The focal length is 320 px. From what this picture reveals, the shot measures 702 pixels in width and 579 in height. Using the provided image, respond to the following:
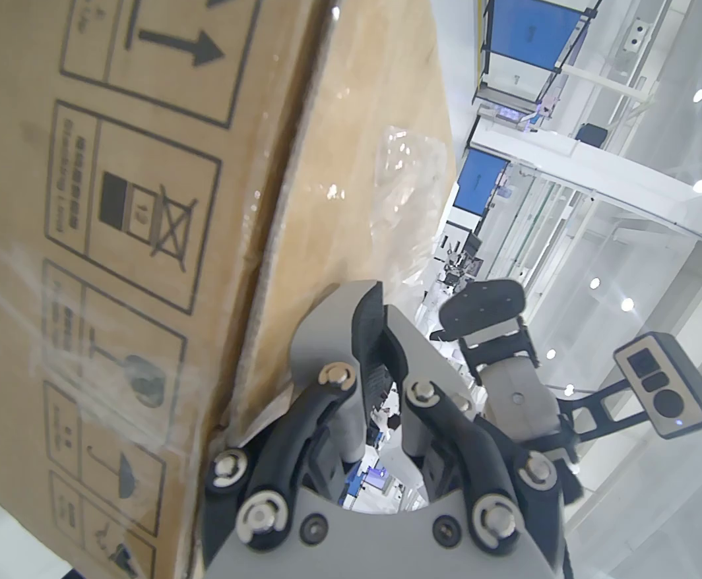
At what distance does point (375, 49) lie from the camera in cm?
7.2

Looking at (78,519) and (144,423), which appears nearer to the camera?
(144,423)

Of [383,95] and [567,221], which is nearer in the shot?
[383,95]

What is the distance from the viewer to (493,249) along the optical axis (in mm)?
6430

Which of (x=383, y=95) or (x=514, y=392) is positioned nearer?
(x=383, y=95)

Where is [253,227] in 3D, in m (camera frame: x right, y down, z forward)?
(-0.019, -0.012, 0.064)

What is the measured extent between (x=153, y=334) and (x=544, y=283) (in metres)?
7.034

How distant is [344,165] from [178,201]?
39mm

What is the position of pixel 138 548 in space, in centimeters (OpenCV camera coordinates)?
(-6.7, 8.1, 9.5)

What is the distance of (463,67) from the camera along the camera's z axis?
3480mm

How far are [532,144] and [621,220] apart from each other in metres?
2.187

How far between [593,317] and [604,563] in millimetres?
3838

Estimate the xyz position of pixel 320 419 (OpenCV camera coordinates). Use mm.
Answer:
(-7, 32, 77)

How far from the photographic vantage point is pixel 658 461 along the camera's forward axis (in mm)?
3624

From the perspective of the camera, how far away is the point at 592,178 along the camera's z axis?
14.041 feet

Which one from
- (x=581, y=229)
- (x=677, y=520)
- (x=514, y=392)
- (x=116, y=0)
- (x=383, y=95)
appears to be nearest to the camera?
(x=116, y=0)

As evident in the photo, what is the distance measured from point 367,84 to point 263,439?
0.291ft

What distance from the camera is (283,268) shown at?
74 millimetres

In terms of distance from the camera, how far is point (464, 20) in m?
2.825

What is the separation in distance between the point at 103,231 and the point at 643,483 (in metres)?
6.155

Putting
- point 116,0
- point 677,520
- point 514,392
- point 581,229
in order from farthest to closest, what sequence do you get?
1. point 581,229
2. point 677,520
3. point 514,392
4. point 116,0

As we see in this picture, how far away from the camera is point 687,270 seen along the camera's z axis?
3.821 meters

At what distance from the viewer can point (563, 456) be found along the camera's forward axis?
17.4 cm
